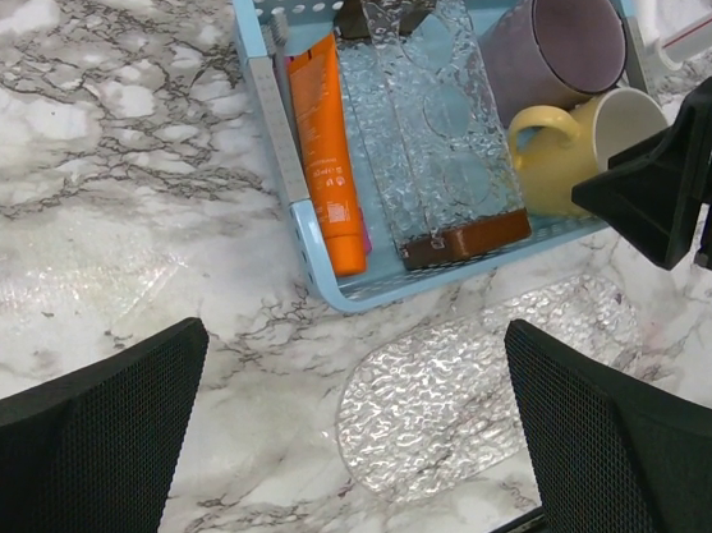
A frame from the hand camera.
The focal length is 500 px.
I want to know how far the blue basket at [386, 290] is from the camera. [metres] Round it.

0.29

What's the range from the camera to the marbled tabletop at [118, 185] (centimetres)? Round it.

31

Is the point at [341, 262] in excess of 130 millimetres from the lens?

yes

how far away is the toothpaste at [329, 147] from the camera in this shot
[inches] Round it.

12

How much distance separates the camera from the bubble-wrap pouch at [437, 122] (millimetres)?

314

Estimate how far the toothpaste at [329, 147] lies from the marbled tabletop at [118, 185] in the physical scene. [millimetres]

133

